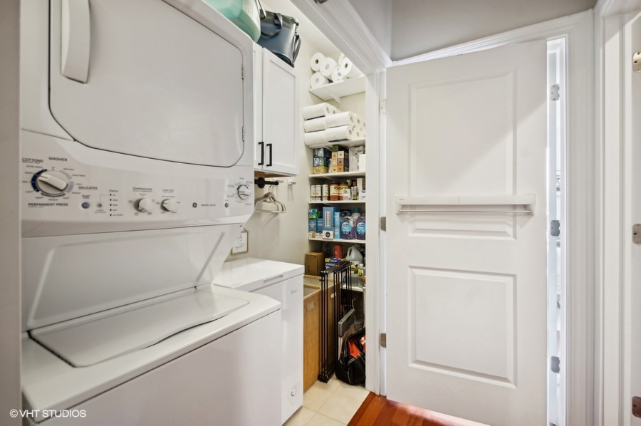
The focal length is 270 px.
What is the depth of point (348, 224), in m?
2.45
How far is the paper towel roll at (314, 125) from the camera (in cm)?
259.8
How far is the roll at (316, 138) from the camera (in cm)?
259.8
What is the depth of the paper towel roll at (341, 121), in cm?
243.4
